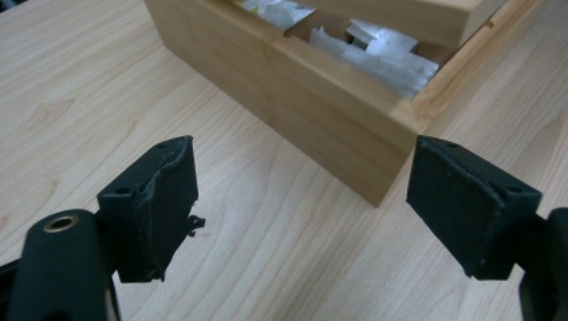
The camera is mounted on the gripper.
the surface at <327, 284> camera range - 15 centimetres
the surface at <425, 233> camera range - 16 centimetres
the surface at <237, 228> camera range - 17 centimetres
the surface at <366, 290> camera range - 15 centimetres
